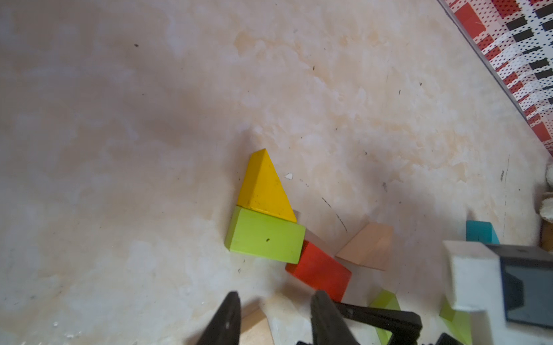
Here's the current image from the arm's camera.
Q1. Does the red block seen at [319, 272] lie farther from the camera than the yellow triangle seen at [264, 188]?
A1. Yes

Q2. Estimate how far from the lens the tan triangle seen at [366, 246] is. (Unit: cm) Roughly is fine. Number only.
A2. 21

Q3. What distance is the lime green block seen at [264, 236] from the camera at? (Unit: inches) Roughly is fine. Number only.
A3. 7

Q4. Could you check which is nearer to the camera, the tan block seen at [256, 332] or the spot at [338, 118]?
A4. tan block seen at [256, 332]

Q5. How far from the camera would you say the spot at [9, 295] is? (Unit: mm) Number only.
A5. 115

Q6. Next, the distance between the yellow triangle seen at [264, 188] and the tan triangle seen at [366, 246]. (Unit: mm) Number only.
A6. 124

